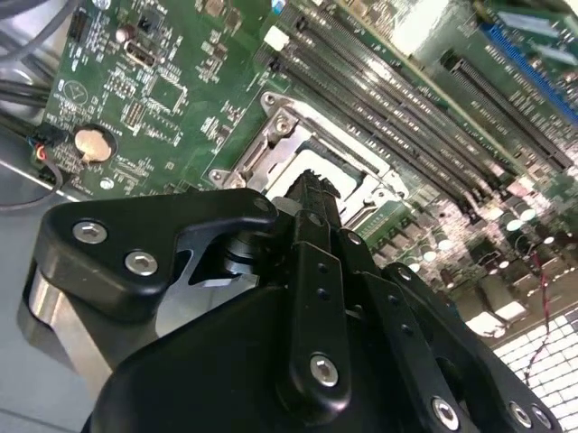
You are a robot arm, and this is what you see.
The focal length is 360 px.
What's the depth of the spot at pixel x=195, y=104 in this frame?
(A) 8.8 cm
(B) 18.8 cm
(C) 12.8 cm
B
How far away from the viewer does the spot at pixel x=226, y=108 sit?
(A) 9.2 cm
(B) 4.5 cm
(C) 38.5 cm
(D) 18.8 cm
D
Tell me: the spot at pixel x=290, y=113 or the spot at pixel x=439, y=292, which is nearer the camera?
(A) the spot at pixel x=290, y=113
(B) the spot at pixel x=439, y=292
A
